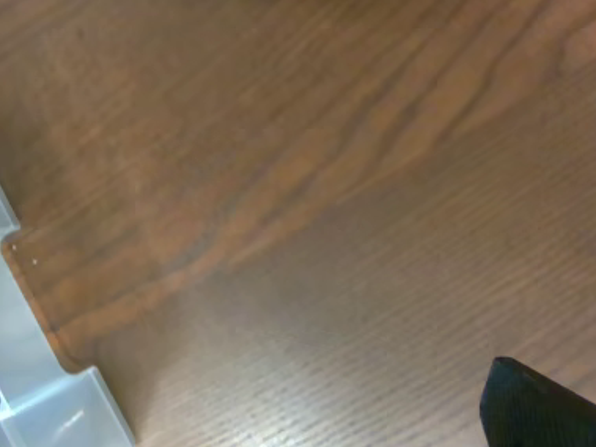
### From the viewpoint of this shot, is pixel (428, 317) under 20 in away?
Yes.

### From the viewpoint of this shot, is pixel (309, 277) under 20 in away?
Yes.

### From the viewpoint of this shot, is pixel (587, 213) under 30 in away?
Yes.

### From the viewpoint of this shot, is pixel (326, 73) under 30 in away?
Yes.

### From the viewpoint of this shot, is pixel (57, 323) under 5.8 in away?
No.

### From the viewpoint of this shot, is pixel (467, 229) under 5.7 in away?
No.

